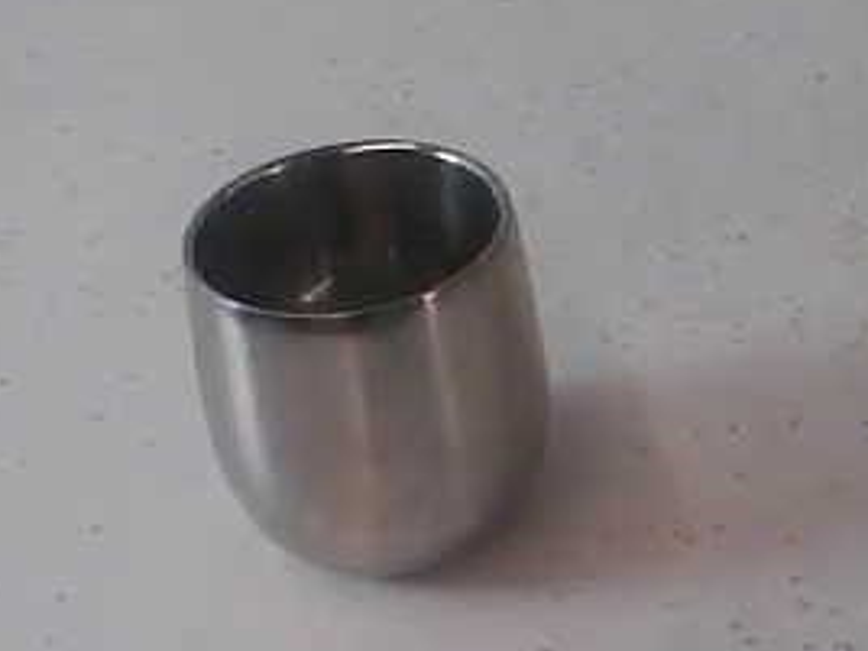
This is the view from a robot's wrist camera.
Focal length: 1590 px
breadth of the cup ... 7.3 cm
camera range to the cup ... 30.5 cm
